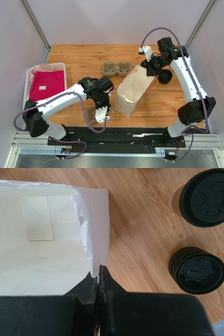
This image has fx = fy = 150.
- the takeout coffee near x=210, y=197 lateral side relative to the gripper: Right.
- remaining gripper advance to the takeout coffee near x=210, y=197: 5 inches.
